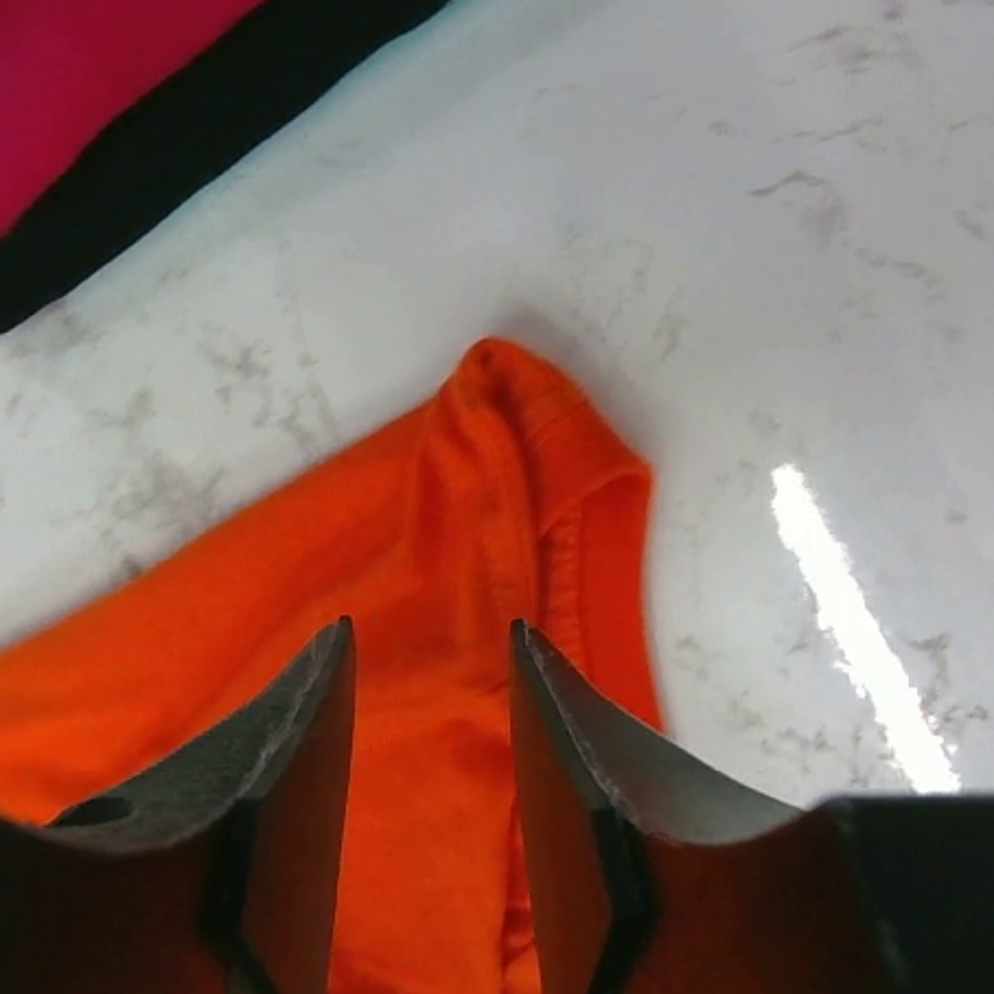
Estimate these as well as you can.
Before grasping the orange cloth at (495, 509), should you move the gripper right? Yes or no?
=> yes
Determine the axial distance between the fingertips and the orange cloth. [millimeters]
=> 58 mm
